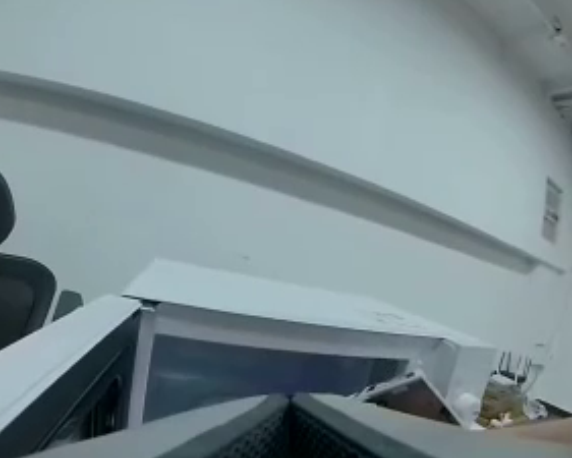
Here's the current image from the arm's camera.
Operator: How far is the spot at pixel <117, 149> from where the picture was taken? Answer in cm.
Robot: 118.2 cm
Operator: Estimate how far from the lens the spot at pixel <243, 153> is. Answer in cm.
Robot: 138.9 cm
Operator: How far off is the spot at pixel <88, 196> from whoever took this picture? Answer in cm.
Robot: 114.1 cm
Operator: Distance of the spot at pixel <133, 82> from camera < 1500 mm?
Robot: yes
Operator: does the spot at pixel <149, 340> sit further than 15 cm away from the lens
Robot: yes
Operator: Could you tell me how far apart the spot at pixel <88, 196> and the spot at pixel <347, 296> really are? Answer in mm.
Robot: 1128 mm
